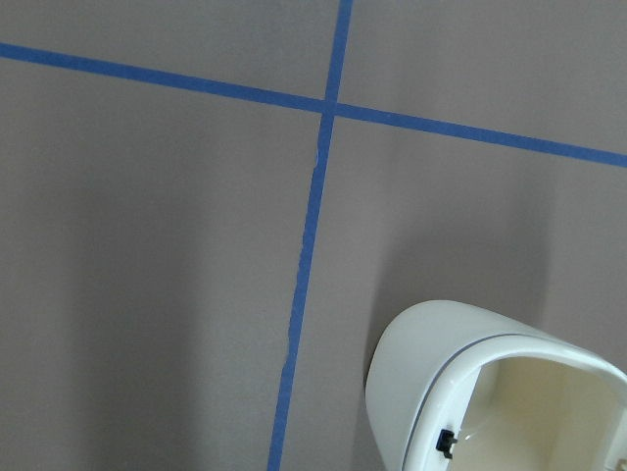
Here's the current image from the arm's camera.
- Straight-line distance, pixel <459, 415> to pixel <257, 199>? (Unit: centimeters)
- 20.4 centimeters
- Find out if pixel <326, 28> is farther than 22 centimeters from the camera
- yes
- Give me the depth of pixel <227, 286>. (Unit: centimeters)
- 35.3 centimeters
